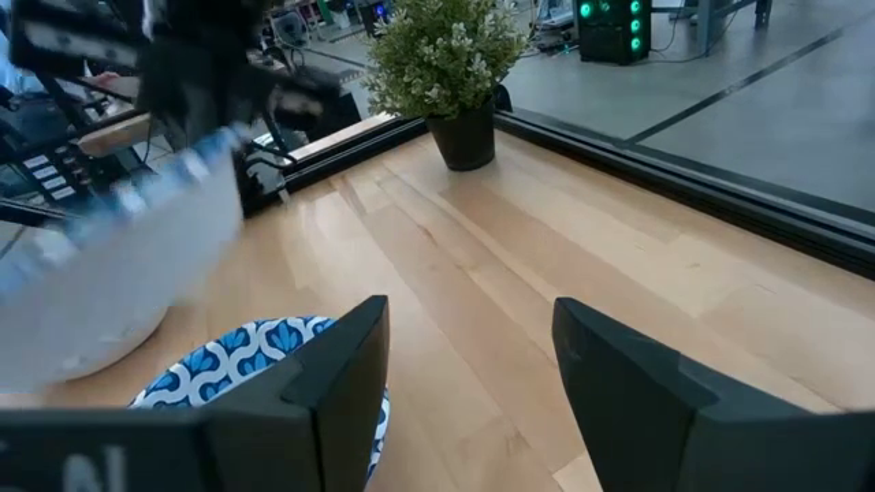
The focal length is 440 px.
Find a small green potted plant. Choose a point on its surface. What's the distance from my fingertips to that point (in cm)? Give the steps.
Where the fingertips would meet: at (479, 322), depth ~ 10.9 cm
Small green potted plant: at (447, 47), depth ~ 44.1 cm
Ahead = object depth - fingertip depth = 44.1 - 10.9 = 33.2 cm
Right of the fingertips ~ 0.1 cm
Down from the fingertips ~ -21.9 cm
Straight-line distance = sqrt(ahead**2 + right**2 + down**2) = sqrt(33.2**2 + 0.1**2 + (-21.9)**2) = 39.8 cm
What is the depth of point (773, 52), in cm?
282.4
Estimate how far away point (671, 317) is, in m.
0.296
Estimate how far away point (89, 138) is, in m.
1.584
